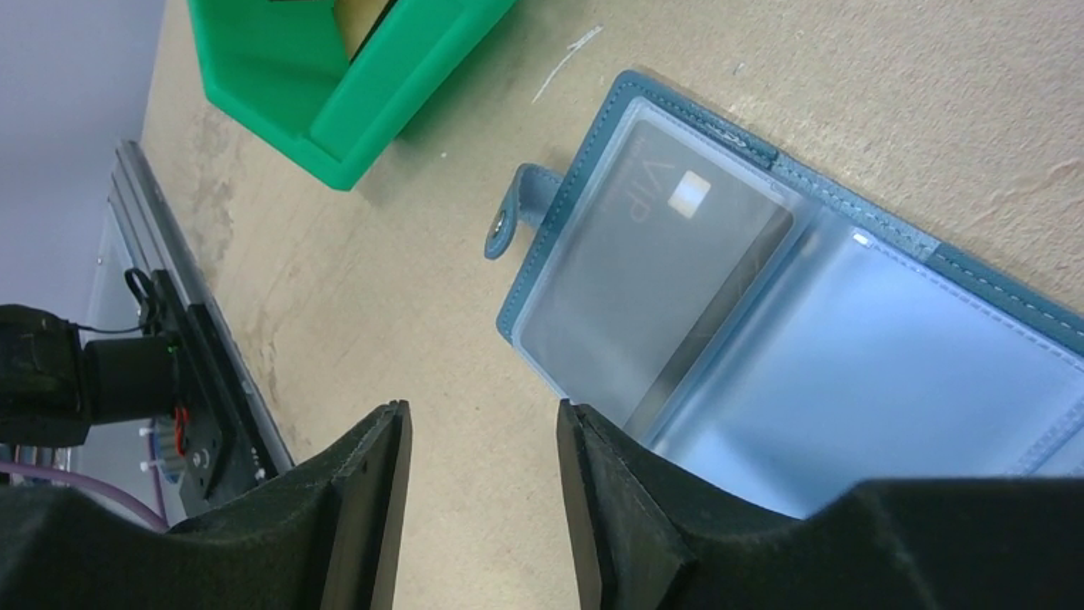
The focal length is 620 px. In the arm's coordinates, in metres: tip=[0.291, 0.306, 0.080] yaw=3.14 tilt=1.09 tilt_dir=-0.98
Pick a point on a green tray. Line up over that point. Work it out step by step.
Green tray: pixel (328, 108)
Going straight down, the gripper lands at: (616, 366)
Offset right in the image ≈ -0.109 m
Offset up in the image ≈ 0.093 m
Image right, in the arm's axes = (cos(yaw), sin(yaw)) = (cos(3.14), sin(3.14)) = (-1.000, 0.002)
Image up, in the arm's axes = (-sin(yaw), cos(yaw)) = (-0.002, -1.000)
Move = offset right × image right + offset up × image up = -0.109 × (-1.000, 0.002) + 0.093 × (-0.002, -1.000) = (0.109, -0.093) m
Target = tip + move = (0.291, 0.306) + (0.109, -0.093) = (0.400, 0.213) m
Distance to move = √(0.109² + (-0.093)²) = 0.143 m
Lined up before moving (within 0.02 m)? 0.143 ≥ 0.02, so no
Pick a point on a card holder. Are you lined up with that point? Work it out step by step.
Card holder: pixel (797, 343)
Going straight down, the gripper lands at: (616, 366)
Offset right in the image ≈ 0.052 m
Offset up in the image ≈ 0.010 m
Image right, in the arm's axes = (cos(yaw), sin(yaw)) = (cos(3.14), sin(3.14)) = (-1.000, 0.002)
Image up, in the arm's axes = (-sin(yaw), cos(yaw)) = (-0.002, -1.000)
Move = offset right × image right + offset up × image up = 0.052 × (-1.000, 0.002) + 0.010 × (-0.002, -1.000) = (-0.052, -0.010) m
Target = tip + move = (0.291, 0.306) + (-0.052, -0.010) = (0.239, 0.296) m
Distance to move = √((-0.052)² + (-0.010)²) = 0.053 m
Lined up (within 0.02 m)? 0.053 ≥ 0.02, so no
